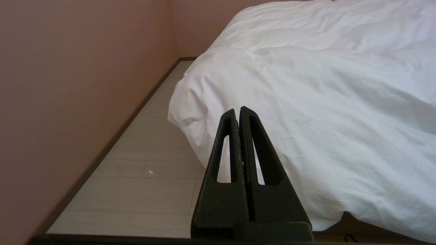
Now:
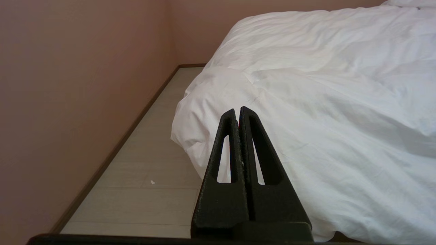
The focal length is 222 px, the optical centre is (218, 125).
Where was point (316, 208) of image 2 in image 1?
[323, 185]
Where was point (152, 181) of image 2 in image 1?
[150, 171]
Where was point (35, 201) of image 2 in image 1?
[29, 189]
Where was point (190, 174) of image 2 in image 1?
[190, 164]
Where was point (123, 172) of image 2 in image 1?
[120, 162]
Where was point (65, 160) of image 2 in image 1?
[60, 148]
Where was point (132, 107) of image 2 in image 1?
[131, 98]
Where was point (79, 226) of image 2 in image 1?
[75, 215]
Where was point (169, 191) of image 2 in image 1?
[167, 181]
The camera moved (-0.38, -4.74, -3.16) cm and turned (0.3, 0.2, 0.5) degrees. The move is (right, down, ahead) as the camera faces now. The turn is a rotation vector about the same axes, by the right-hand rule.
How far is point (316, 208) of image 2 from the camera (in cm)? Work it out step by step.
Same point in image 1: (323, 185)
Lens distortion: small
Corrected for the turn = (323, 185) rotated by (-0.3, -0.2, -0.5) degrees = (323, 185)
Disparity in y = 185 − 208 = -23 px
Pixels from centre = 185 − 125 = 60 px
Depth = (focal length × move down − pixels from centre × move ahead) ÷ disparity = (222 × (-4.74) − 60 × (-3.16)) ÷ (-23) = (-1052.28 − (-189.6)) ÷ (-23) = -862.68 ÷ (-23) = 37.5 cm
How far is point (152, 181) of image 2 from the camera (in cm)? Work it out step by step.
Same point in image 1: (150, 171)
Lens distortion: small
Corrected for the turn = (150, 171) rotated by (-0.3, -0.2, -0.5) degrees = (149, 173)
Disparity in y = 173 − 181 = -8 px, too small to triangulate
Depth by eye ≈ 113.6 cm
